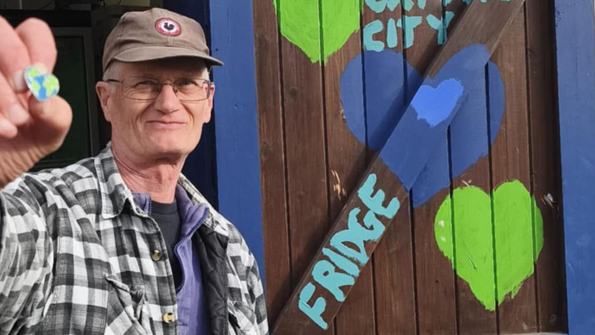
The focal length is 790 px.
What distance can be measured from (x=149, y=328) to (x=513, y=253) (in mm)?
1374

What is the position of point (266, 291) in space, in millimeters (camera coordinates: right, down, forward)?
(-93, 372, 2398)

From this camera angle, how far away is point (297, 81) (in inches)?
94.2

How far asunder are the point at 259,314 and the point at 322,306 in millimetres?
465

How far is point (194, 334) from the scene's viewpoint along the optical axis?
1692 mm

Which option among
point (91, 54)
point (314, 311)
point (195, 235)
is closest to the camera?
point (195, 235)

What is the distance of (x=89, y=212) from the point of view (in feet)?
5.30

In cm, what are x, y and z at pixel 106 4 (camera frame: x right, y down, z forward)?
(-109, -92, 443)

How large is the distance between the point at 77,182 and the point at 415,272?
1221 millimetres

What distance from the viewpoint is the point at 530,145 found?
2.55 m

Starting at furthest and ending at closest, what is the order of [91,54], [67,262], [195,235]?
[91,54], [195,235], [67,262]

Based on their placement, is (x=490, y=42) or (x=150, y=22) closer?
(x=150, y=22)

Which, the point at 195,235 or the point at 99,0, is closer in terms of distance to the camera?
the point at 195,235

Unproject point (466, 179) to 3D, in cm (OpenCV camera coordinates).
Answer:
(52, 4, 251)

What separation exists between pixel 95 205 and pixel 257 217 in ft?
2.56

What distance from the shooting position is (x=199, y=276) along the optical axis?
175 cm

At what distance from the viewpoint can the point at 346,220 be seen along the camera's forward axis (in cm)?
240

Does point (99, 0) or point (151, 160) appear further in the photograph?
point (99, 0)

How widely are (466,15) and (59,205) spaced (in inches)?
56.8

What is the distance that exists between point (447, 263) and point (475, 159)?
33 centimetres

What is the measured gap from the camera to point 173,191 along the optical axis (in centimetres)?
180

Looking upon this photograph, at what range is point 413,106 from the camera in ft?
7.89

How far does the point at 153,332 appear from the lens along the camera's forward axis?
159cm
